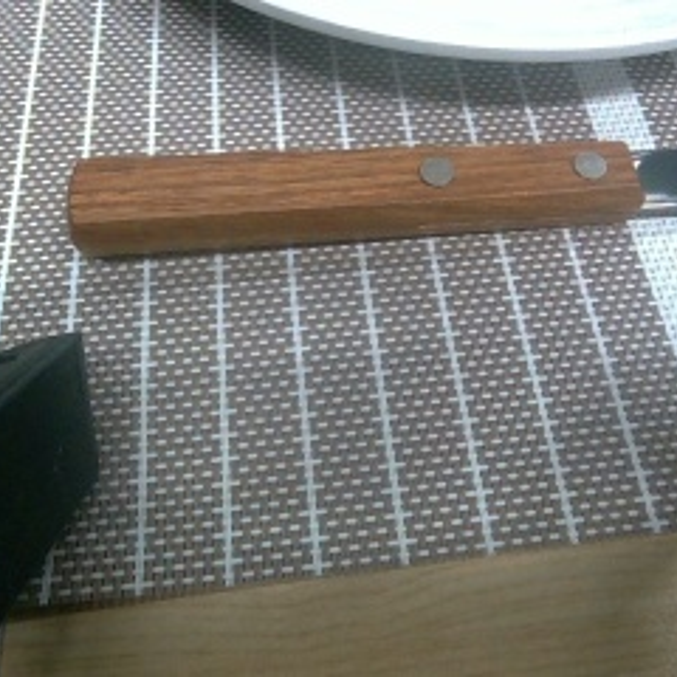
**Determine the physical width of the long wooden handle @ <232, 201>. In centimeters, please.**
1.5

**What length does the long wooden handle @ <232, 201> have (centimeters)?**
9.8

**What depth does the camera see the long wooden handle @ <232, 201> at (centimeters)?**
10.2

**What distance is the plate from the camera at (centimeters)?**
11.4

